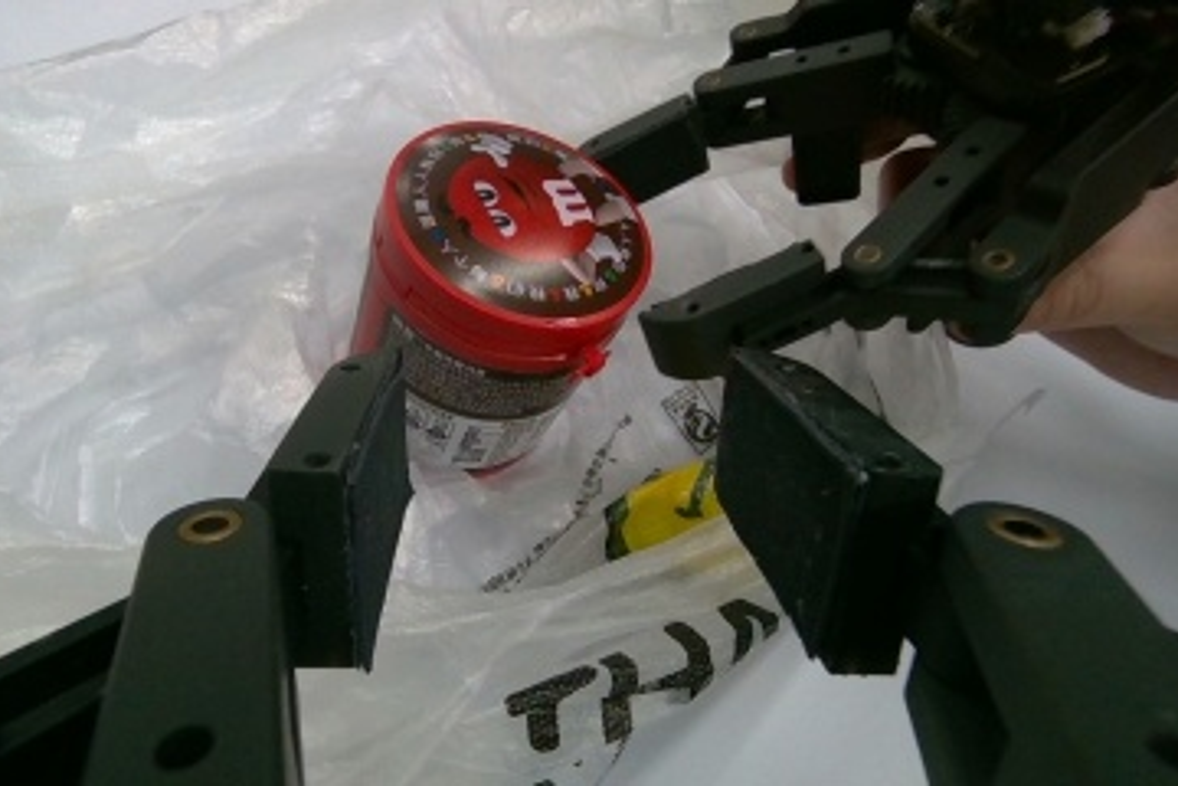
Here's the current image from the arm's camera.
[request] teleop here, will the can fit between the pads at 2.8 cm open?
[reply] No
[request] Guess the length of the can. I need it in cm.
[reply] About 8.5 cm
